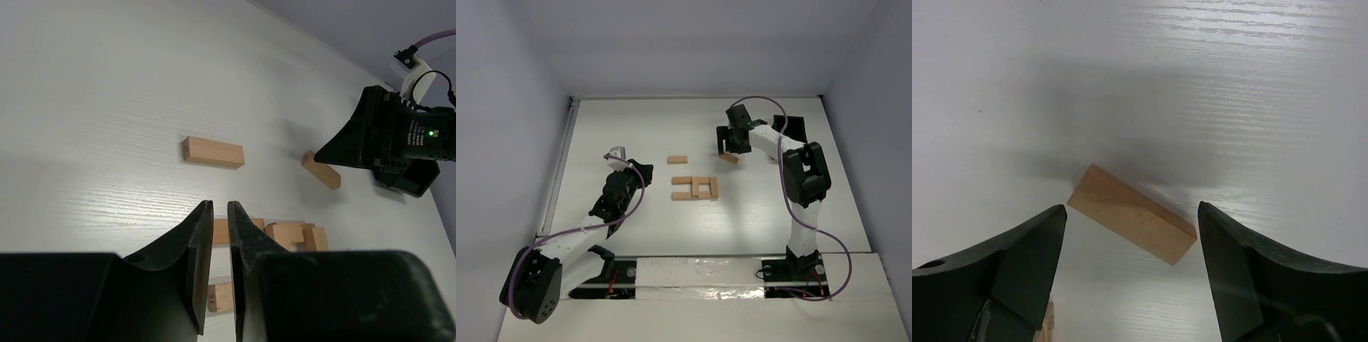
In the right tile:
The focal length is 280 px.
[INFO] width across the slanted block near <1131, 224>: 3 centimetres
[INFO] the slanted block near <1131, 224> distance from viewpoint: 16 centimetres
[INFO] the slanted block near <1131, 224> longest dimension: 7 centimetres
